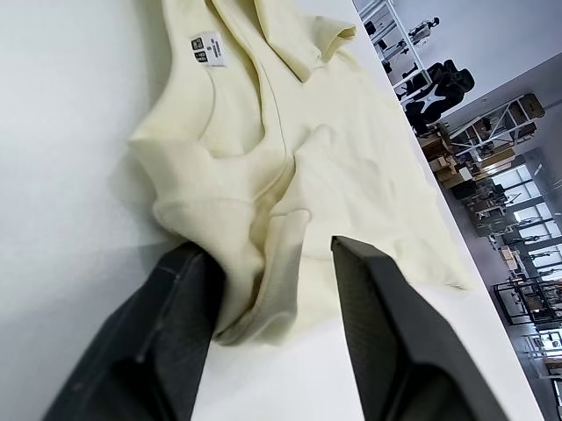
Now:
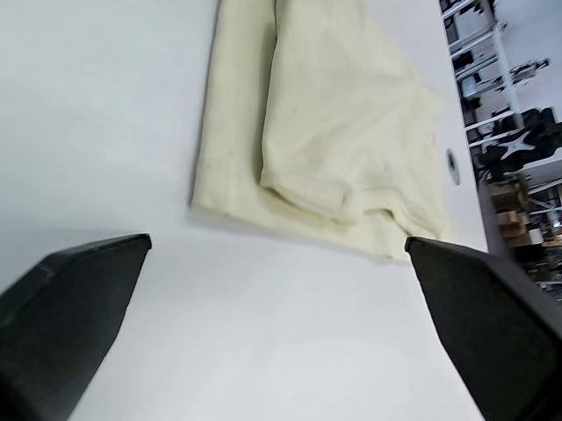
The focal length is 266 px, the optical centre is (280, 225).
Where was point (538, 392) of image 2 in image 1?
on the gripper
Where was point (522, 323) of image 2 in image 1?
on the gripper
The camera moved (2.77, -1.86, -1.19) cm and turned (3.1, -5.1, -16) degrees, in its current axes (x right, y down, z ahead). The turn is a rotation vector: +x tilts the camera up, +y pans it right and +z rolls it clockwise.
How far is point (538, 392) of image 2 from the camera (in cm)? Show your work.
Match in image 1: it moves with the camera, so can't triangulate
Estimated depth ~ 4.8 cm
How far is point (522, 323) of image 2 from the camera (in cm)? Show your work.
Match in image 1: it moves with the camera, so can't triangulate
Estimated depth ~ 5.2 cm
